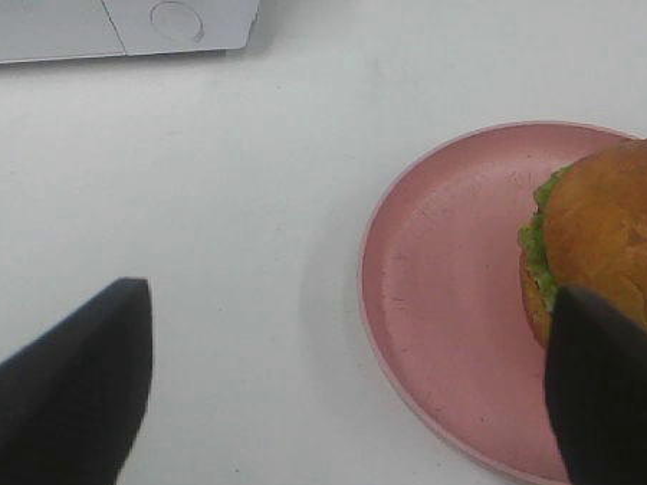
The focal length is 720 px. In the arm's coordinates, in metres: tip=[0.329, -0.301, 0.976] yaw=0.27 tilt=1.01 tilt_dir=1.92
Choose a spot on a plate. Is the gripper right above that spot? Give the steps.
Plate: pixel (449, 274)
Spot straight below the gripper: below the picture
Error right in the picture ≈ 0.030 m
Error up in the picture ≈ 0.133 m
Picture right, in the arm's axes = (cos(yaw), sin(yaw)) = (cos(0.27), sin(0.27)) = (0.964, 0.267)
Picture up, in the arm's axes = (-sin(yaw), cos(yaw)) = (-0.267, 0.964)
Move = error right × picture right + error up × picture up = 0.030 × (0.964, 0.267) + 0.133 × (-0.267, 0.964) = (-0.007, 0.136) m
Target = tip + move = (0.329, -0.301) + (-0.007, 0.136) = (0.322, -0.165) m
Distance to move = √((-0.007)² + 0.136²) = 0.136 m
Lined up (within 0.02 m)? 0.136 ≥ 0.02, so no
